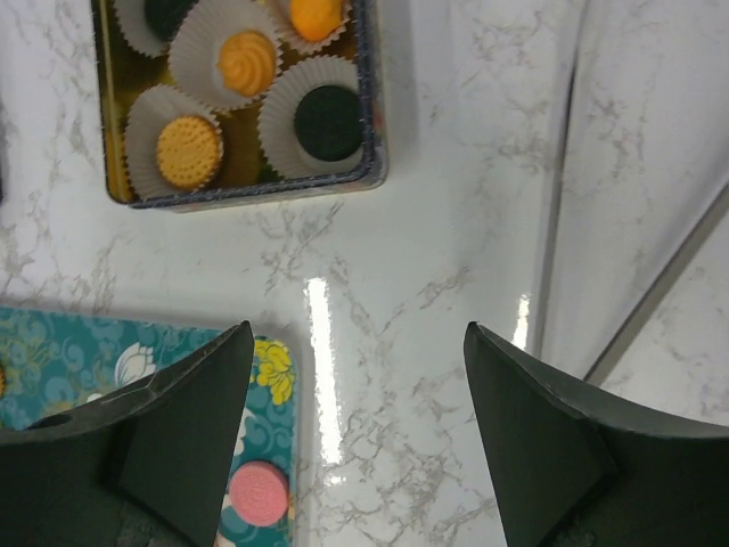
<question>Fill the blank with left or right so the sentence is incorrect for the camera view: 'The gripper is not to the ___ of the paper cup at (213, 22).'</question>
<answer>right</answer>
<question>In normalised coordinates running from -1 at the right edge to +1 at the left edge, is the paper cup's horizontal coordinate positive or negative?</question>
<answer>positive</answer>
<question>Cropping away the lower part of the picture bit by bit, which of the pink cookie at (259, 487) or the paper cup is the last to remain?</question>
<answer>the paper cup</answer>
